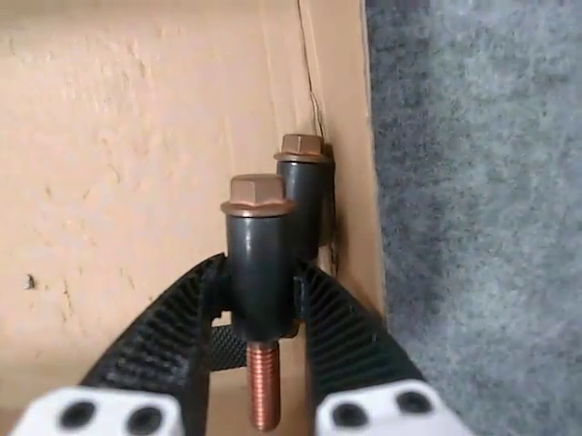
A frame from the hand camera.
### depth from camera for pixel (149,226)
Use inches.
6.3 in

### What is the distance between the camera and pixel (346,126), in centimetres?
13.6 cm

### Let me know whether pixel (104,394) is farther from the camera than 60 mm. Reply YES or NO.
YES

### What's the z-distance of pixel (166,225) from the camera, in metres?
0.158 m

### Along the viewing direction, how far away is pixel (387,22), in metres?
0.147 m

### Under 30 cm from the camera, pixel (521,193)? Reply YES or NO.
YES

